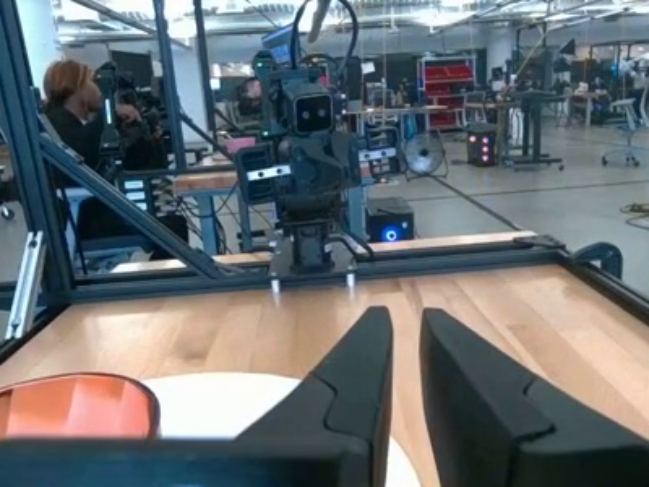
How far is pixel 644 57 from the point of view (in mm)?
4841

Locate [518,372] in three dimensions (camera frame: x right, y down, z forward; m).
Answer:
(0.028, 0.019, 0.075)

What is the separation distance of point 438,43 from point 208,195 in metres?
3.653

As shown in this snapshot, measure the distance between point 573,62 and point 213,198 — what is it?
4382 millimetres

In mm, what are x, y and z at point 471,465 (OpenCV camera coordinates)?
(22, 33, 76)

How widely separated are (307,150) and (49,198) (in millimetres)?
395

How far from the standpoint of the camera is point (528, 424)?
0.061m

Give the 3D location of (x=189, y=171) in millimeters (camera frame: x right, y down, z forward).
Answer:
(-536, -288, 2148)

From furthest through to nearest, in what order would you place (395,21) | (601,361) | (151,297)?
(395,21) > (151,297) > (601,361)

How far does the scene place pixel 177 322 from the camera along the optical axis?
70.1cm

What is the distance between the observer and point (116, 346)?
639 mm

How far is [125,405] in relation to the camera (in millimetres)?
209

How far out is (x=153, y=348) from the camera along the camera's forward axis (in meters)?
0.629

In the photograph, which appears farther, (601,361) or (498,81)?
(498,81)

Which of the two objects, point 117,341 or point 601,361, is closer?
point 601,361

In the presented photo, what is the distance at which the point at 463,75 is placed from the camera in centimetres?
492.8

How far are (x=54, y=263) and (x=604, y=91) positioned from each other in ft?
17.659

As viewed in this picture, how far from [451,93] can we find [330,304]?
15.323 ft

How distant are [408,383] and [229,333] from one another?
25.2 cm

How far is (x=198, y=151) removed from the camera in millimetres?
2412

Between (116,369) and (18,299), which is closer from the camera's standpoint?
(116,369)

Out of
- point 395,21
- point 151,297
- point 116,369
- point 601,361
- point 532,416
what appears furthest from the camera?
point 395,21

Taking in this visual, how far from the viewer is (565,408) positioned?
6.4 cm
